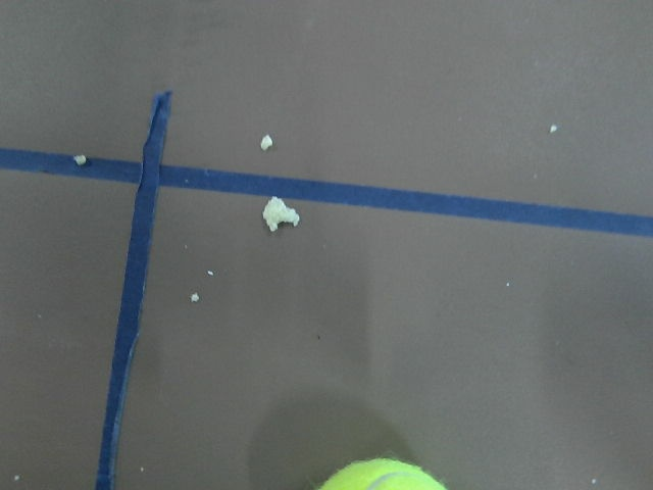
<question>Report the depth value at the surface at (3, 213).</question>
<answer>0.217m, roughly.</answer>
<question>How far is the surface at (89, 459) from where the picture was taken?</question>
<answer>The surface at (89, 459) sits about 0.210m away.</answer>
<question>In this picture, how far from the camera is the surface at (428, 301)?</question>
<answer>Its depth is about 0.219m.</answer>
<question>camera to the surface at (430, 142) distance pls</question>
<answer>About 0.224m from the camera.</answer>
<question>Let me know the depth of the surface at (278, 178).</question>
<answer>I'd estimate 0.221m.</answer>
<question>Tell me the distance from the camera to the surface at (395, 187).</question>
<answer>0.222m, roughly.</answer>
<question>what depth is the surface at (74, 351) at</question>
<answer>The camera is 0.213m from the surface at (74, 351).</answer>
